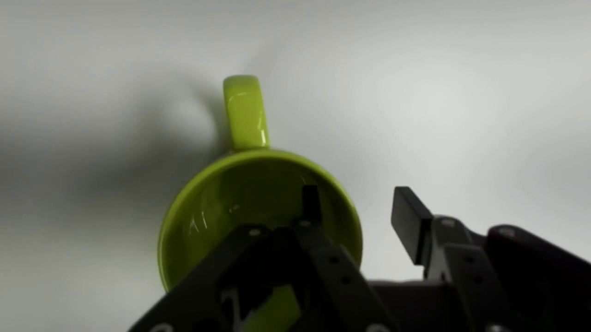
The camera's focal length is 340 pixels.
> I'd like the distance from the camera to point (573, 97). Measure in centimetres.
~25.7 cm
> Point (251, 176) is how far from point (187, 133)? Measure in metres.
~0.052 m
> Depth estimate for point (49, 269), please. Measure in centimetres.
~21.8 cm
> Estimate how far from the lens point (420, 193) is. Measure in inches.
~9.8 in
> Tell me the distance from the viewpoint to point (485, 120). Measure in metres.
~0.249 m
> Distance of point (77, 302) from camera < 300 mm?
yep
